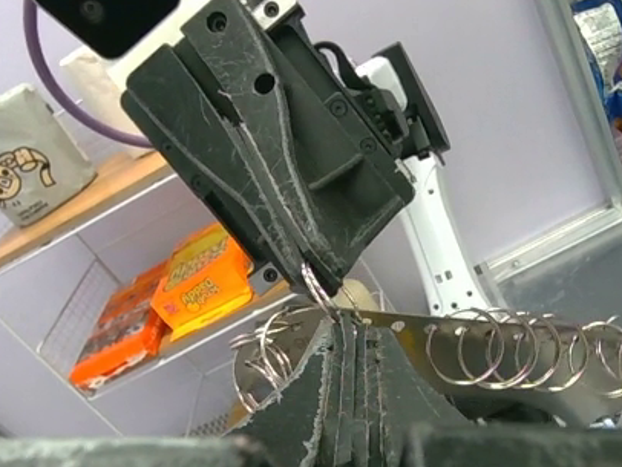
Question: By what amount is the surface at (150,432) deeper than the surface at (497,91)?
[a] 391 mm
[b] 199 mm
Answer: [b] 199 mm

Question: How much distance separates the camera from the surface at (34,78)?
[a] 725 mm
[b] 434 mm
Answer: [a] 725 mm

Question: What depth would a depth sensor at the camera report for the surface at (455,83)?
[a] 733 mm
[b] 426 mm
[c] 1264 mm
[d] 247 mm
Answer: [a] 733 mm

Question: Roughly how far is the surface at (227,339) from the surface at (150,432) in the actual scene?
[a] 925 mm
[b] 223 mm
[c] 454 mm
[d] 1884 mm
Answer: [b] 223 mm

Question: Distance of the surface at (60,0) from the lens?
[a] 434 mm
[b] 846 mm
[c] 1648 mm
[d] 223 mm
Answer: [d] 223 mm

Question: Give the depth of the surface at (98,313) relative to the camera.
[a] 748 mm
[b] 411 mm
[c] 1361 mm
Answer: [a] 748 mm

